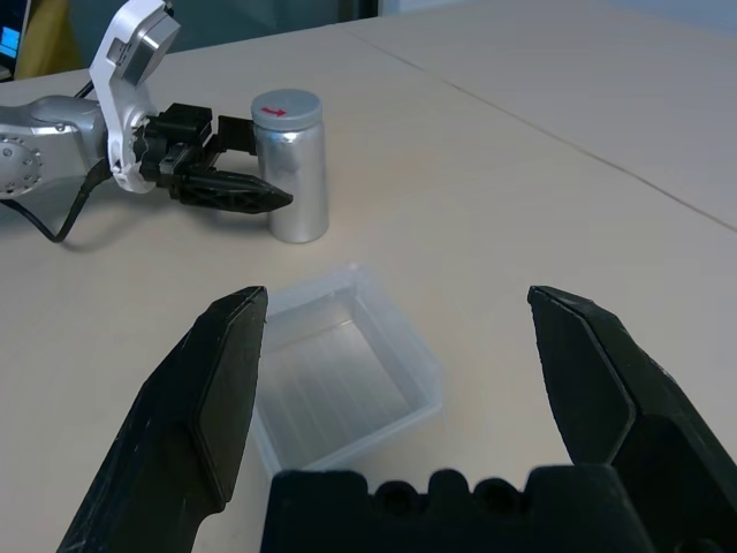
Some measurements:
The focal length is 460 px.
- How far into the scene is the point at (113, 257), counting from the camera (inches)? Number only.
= 15
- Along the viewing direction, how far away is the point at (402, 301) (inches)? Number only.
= 13
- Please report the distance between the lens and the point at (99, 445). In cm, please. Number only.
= 26
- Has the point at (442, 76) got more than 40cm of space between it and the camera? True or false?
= true
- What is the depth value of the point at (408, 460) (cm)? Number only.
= 25
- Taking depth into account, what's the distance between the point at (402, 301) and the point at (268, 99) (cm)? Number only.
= 18
